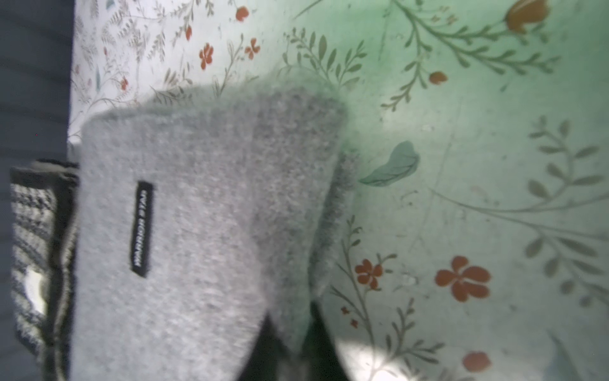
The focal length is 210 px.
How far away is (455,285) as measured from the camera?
85 millimetres

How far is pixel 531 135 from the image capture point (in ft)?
0.250

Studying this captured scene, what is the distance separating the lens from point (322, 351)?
0.210ft

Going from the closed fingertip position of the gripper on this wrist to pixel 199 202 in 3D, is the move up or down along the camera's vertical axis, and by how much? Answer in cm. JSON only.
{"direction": "up", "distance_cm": 4.4}

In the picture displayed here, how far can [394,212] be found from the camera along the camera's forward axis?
0.317ft

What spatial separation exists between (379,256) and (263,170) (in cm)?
6.5

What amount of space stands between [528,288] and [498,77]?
73 mm

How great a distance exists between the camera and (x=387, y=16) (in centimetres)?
9.9

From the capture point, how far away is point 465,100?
0.085m

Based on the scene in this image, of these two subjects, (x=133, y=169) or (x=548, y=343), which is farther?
(x=133, y=169)

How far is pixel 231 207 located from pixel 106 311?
134 millimetres

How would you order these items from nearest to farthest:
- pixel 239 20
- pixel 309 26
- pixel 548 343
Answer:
pixel 548 343
pixel 309 26
pixel 239 20

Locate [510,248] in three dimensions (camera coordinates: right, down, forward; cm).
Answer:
(7.8, 2.1, 7.8)

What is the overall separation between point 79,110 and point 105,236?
247 millimetres

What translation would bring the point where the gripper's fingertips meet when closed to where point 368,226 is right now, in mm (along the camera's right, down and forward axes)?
(34, -34, 7)

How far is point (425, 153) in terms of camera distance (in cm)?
9.1

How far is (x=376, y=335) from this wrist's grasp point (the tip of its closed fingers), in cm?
3.9

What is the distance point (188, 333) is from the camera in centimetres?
10.5

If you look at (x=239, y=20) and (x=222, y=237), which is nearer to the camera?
(x=222, y=237)

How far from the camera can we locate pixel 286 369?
69 mm

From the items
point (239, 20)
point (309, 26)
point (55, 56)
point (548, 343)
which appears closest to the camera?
point (548, 343)

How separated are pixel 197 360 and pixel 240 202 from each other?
0.077 metres

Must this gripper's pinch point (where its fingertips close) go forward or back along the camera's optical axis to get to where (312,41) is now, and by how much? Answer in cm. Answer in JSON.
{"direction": "forward", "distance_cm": 2.3}

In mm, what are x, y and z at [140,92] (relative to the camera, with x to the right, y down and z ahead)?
(-152, -86, 207)

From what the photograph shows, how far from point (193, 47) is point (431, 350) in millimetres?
231

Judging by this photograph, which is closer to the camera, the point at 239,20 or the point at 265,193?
the point at 265,193

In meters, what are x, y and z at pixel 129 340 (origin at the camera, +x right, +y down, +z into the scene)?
(-0.102, 0.087, 0.130)
